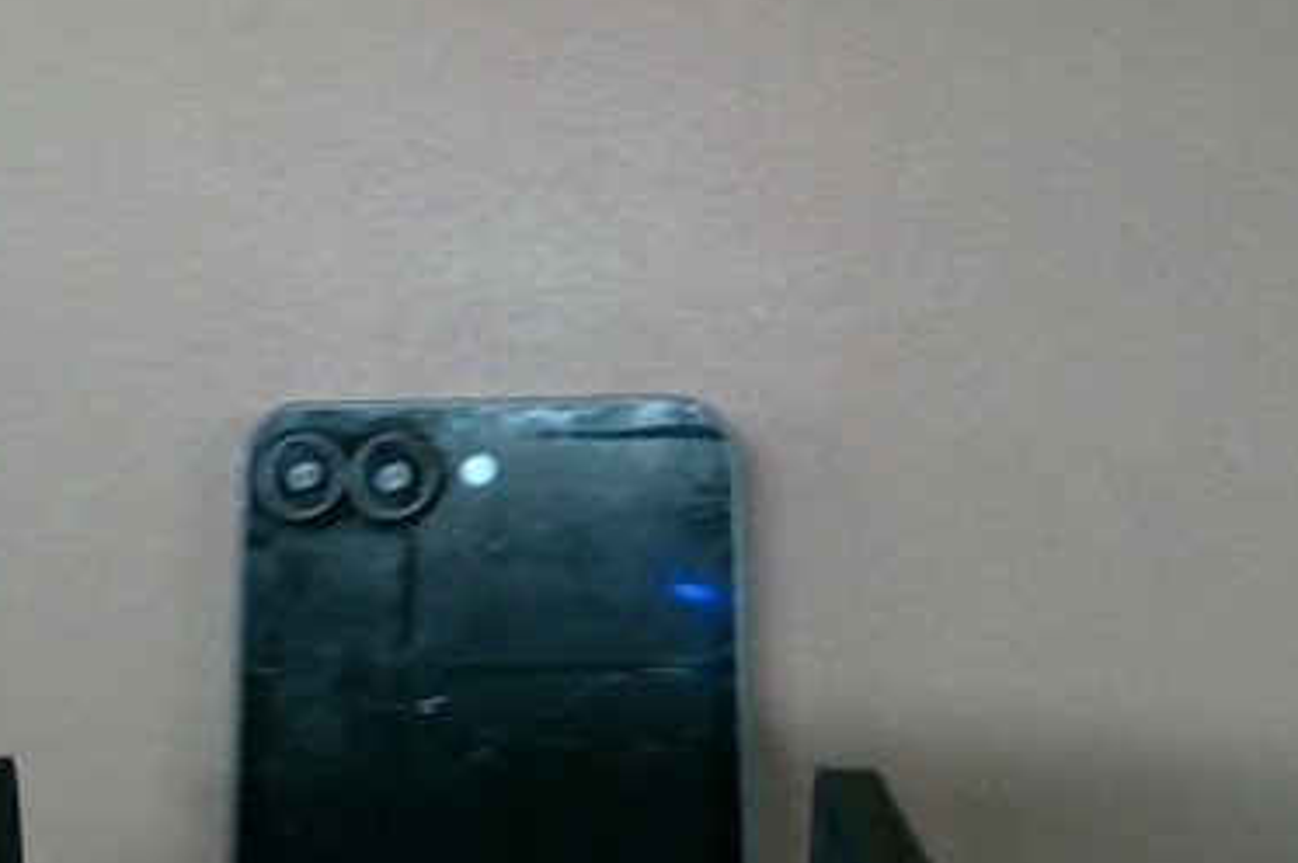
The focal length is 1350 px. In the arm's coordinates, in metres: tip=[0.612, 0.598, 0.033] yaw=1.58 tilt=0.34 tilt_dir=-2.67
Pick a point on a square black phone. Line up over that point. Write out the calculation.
Square black phone: pixel (488, 725)
Going straight down, the gripper lands at: (469, 770)
Offset right in the picture: about 0.003 m
Offset up in the picture: about 0.006 m
Picture right, in the arm's axes = (cos(yaw), sin(yaw)) = (cos(1.58), sin(1.58)) = (-0.009, 1.000)
Picture up, in the arm's axes = (-sin(yaw), cos(yaw)) = (-1.000, -0.009)
Move = offset right * picture right + offset up * picture up = 0.003 * (-0.009, 1.000) + 0.006 * (-1.000, -0.009) = (-0.006, 0.003) m
Goal = tip + move = (0.612, 0.598) + (-0.006, 0.003) = (0.606, 0.601) m
Distance to move = sqrt((-0.006)^2 + 0.003^2) = 0.007 m
Already lined up (within 0.02 m)? 0.007 < 0.02, so yes
